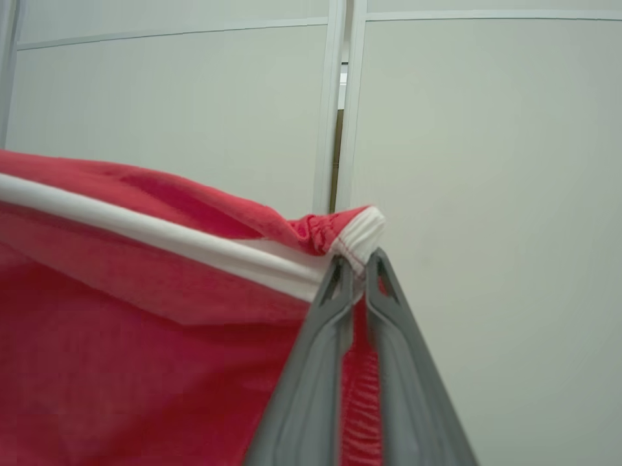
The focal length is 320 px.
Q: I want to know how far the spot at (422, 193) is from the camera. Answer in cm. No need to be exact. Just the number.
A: 64
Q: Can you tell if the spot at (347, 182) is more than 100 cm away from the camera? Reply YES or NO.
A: NO.
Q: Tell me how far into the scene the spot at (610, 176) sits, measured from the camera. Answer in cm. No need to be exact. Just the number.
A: 55
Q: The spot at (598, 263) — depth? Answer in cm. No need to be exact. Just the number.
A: 54
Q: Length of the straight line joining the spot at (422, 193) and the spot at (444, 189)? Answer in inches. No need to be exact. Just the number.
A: 2
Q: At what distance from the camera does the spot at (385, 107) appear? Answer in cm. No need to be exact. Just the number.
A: 67
